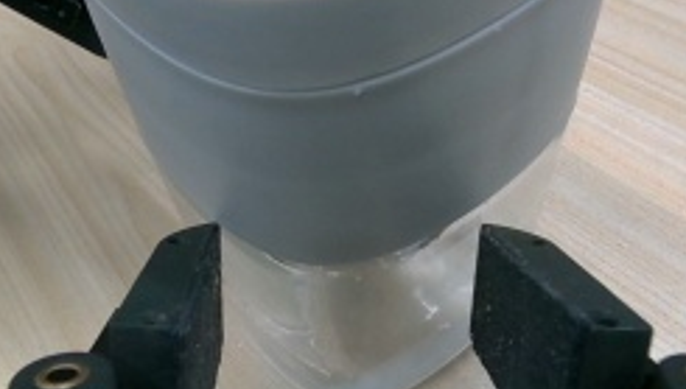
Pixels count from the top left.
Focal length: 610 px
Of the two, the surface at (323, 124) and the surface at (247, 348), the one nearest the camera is the surface at (323, 124).
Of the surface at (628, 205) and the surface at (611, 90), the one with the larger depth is the surface at (611, 90).
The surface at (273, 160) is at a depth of eight centimetres.
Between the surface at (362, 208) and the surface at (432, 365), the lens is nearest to the surface at (362, 208).
